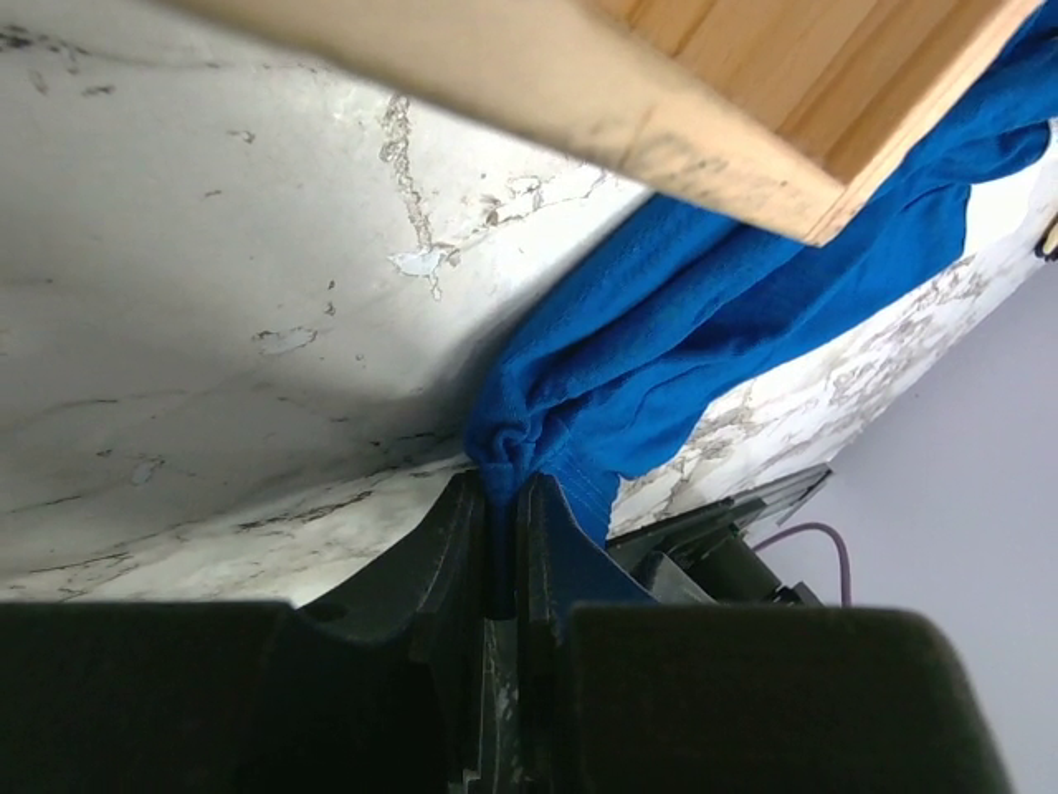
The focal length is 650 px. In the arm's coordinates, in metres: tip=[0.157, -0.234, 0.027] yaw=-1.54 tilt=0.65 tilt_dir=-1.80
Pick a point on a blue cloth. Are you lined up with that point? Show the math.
Blue cloth: pixel (691, 301)
Spot straight below the gripper: (465, 436)
Gap right in the image ≈ 0.048 m
Gap up in the image ≈ 0.032 m
Image right, in the arm's axes = (cos(yaw), sin(yaw)) = (cos(-1.54), sin(-1.54)) = (0.031, -1.000)
Image up, in the arm's axes = (-sin(yaw), cos(yaw)) = (1.000, 0.031)
Move = gap right * image right + gap up * image up = 0.048 * (0.031, -1.000) + 0.032 * (1.000, 0.031) = (0.033, -0.047) m
Target = tip + move = (0.157, -0.234) + (0.033, -0.047) = (0.190, -0.281) m
Distance to move = sqrt(0.033^2 + (-0.047)^2) = 0.057 m
Lined up (within 0.02 m)? 0.057 >= 0.02, so no
